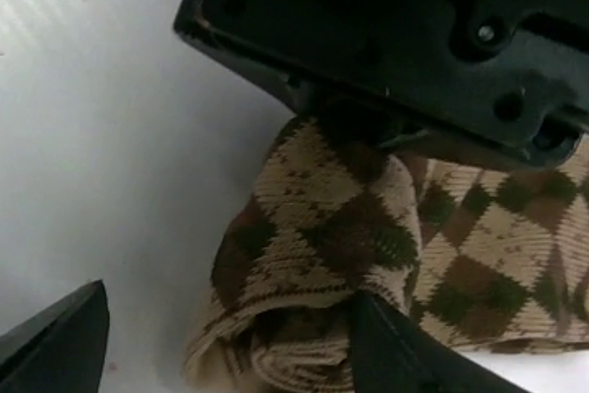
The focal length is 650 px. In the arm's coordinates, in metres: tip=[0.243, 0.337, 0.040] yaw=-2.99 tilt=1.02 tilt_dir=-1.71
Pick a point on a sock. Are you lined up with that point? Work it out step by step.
Sock: pixel (481, 251)
Spot straight below the gripper: (226, 302)
Offset right in the picture ≈ 0.096 m
Offset up in the picture ≈ 0.015 m
Picture right, in the arm's axes = (cos(yaw), sin(yaw)) = (cos(-2.99), sin(-2.99)) = (-0.989, -0.151)
Picture up, in the arm's axes = (-sin(yaw), cos(yaw)) = (0.151, -0.989)
Move = offset right × picture right + offset up × picture up = 0.096 × (-0.989, -0.151) + 0.015 × (0.151, -0.989) = (-0.093, -0.029) m
Goal = tip + move = (0.243, 0.337) + (-0.093, -0.029) = (0.150, 0.308) m
Length of the move = √((-0.093)² + (-0.029)²) = 0.097 m
Lined up (within 0.02 m)? 0.097 ≥ 0.02, so no
